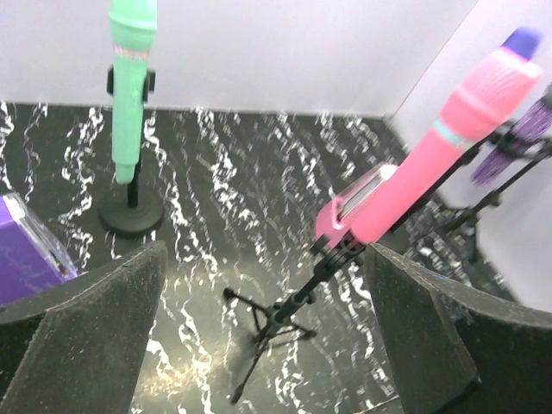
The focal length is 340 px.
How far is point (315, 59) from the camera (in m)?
0.823
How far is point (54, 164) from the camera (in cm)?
60.6
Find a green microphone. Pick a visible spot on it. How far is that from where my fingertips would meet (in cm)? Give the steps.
Where the fingertips would meet: pixel (265, 251), depth ≈ 14.9 cm
Green microphone: pixel (133, 17), depth ≈ 32.0 cm
Ahead = object depth − fingertip depth = 32.0 − 14.9 = 17.1 cm
Right of the fingertips ≈ -12.9 cm
Down from the fingertips ≈ -20.2 cm
Distance = √(ahead² + right² + down²) = √(17.1² + (-12.9)² + (-20.2)²) = 29.4 cm
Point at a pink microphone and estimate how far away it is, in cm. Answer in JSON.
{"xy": [484, 101], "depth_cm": 24.6}
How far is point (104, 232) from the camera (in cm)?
55.7
